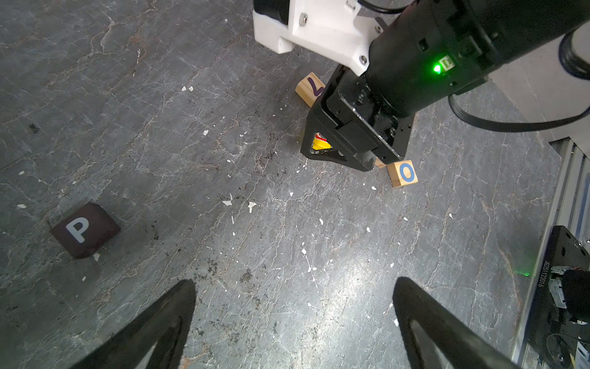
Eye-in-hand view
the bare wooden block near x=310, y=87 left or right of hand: right
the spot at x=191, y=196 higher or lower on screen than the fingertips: higher
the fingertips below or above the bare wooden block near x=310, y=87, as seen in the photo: below
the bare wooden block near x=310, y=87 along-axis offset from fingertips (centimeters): 22
